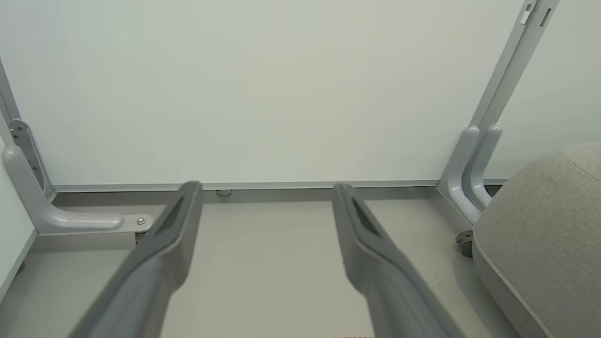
How much further from the camera does point (547, 19) appear to be than point (305, 15), in cm? Number only. 12
Checking: how far is point (195, 142) from my camera right now, in cm? Number only. 66
Who is nearer to the camera, point (383, 198) or point (400, 26)? point (400, 26)
How far from the camera would you say point (317, 109) is, in cm? Number only. 68
Find the depth of point (567, 82). Report lengths in cm. Number only. 80
Any idea how far point (547, 19) is from point (567, 82), in cm? Number only. 18
How long would a straight line from point (195, 142) to point (400, 26) be, in cm? Number only. 45
